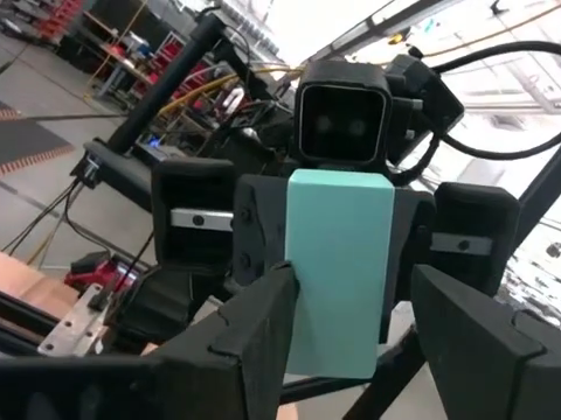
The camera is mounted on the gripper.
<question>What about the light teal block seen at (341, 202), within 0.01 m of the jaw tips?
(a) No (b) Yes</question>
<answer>(a)</answer>
